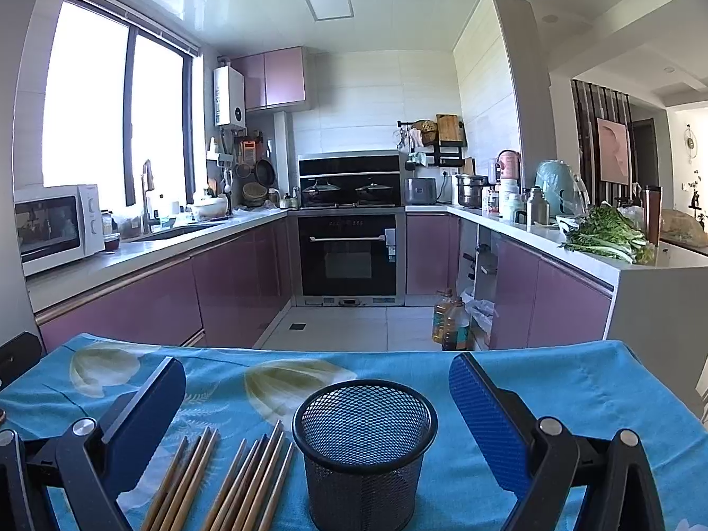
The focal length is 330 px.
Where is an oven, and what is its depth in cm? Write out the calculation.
Position in the image: (350, 262)
Opposite edges: (297, 258), (404, 256)
Apparent size = √((404 - 297)² + (258 - 256)²) = 107 px
Actual size ≈ 83.5 cm
Distance = focal length × actual size / apparent size = 330 × 83.5 / 107 = 257.5 cm
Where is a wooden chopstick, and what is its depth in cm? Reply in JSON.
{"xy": [158, 499], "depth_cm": 19.9}
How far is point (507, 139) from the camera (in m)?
1.632
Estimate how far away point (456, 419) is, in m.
0.286
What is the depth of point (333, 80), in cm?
267.9
